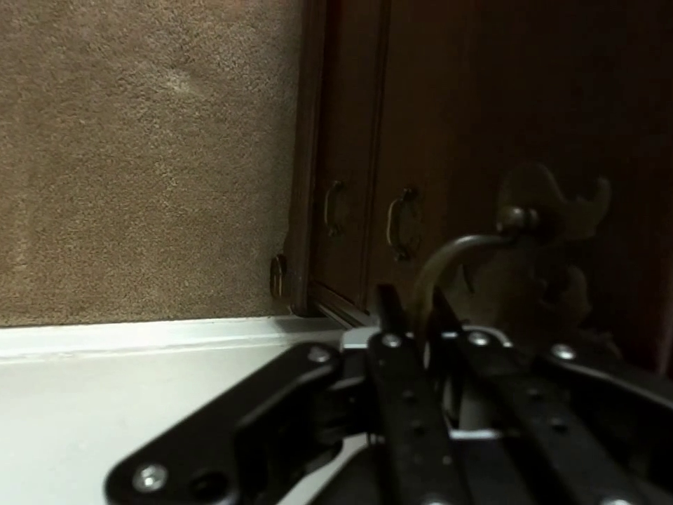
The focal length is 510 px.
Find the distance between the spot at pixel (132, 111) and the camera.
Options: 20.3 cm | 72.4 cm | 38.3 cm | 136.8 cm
72.4 cm
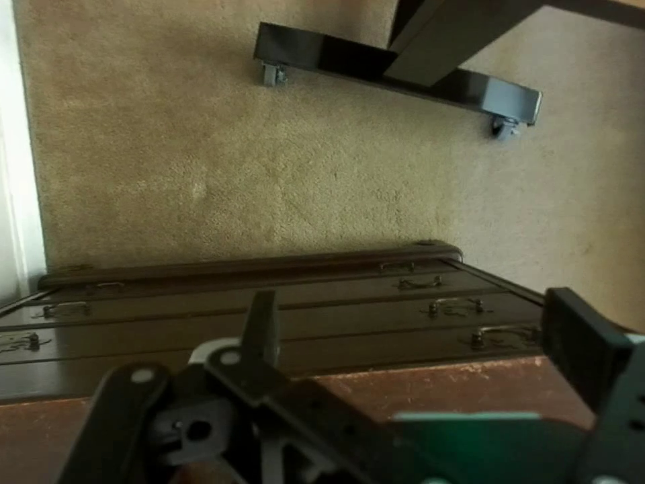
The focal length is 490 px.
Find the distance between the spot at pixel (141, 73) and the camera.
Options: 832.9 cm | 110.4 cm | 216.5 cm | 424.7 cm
110.4 cm
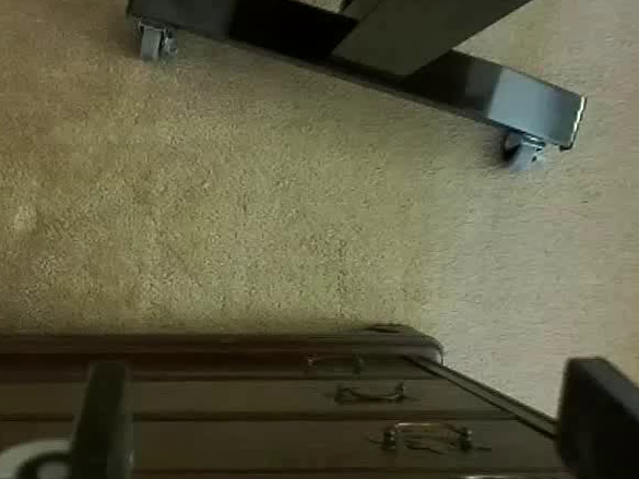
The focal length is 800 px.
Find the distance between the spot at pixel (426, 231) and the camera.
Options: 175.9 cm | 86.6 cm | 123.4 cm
123.4 cm
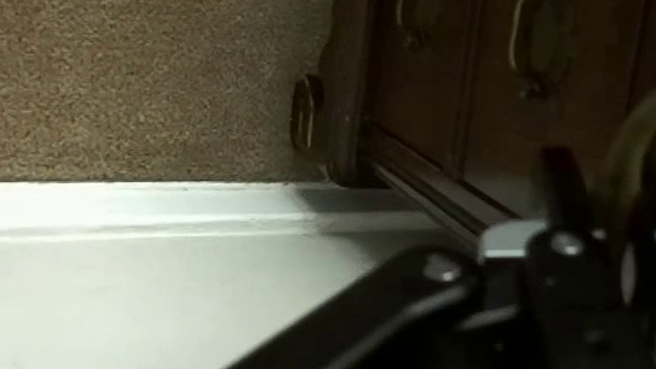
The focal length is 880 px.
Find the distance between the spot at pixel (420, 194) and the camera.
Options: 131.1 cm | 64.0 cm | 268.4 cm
64.0 cm
